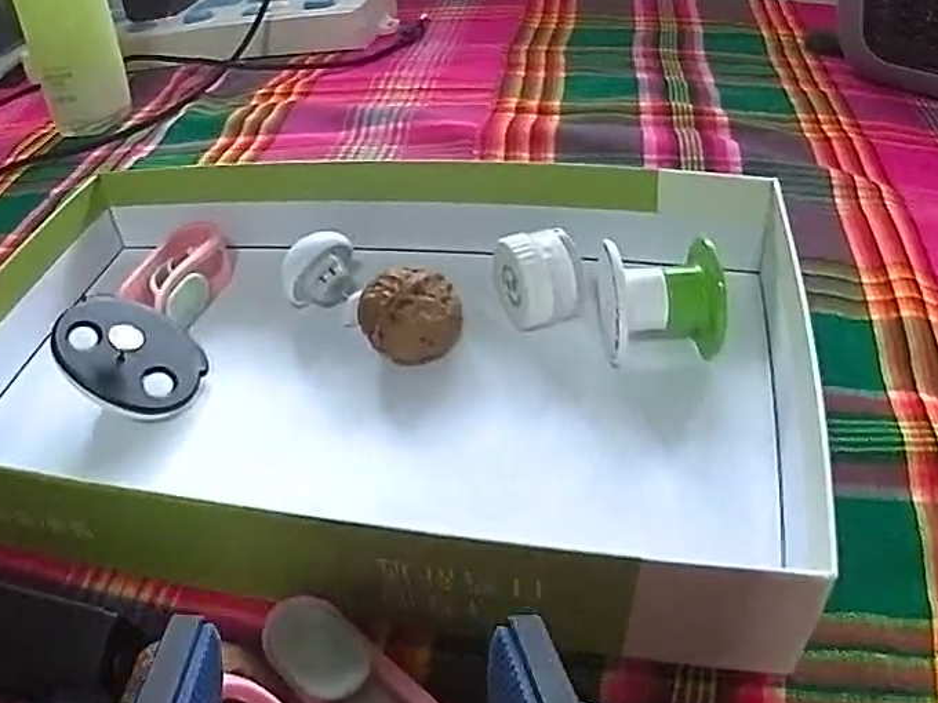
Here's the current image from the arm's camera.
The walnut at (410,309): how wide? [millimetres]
The walnut at (410,309) is approximately 28 millimetres in width.

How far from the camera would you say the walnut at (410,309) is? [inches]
The range from the camera to the walnut at (410,309) is 9.1 inches.

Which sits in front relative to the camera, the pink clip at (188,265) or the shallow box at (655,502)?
Comparing how far the pink clip at (188,265) and the shallow box at (655,502) are from the camera, the nearer is the shallow box.

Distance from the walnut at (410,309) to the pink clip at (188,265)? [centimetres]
Between the pink clip at (188,265) and the walnut at (410,309), the distance is 8.5 centimetres.

